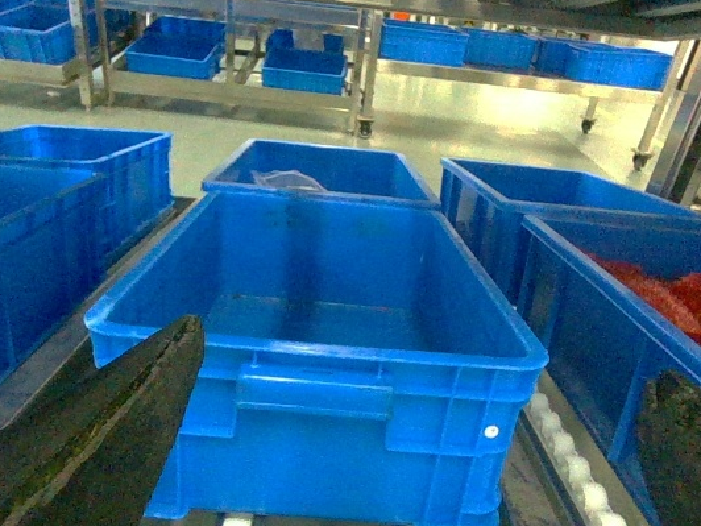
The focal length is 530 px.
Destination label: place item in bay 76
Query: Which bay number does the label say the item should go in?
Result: It should go in bay 76.
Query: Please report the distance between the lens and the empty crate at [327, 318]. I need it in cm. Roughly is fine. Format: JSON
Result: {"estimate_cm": 75}
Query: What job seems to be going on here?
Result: Probably handling or sorting plastic crates.
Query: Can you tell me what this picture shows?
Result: Blue plastic crates stand in rows in the foreground, with more on metal racks in the background and dark gripper fingers at the lower edges.
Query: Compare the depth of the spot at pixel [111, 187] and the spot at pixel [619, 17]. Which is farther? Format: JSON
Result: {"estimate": "spot at pixel [619, 17]"}
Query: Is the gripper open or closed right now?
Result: The gripper is open.
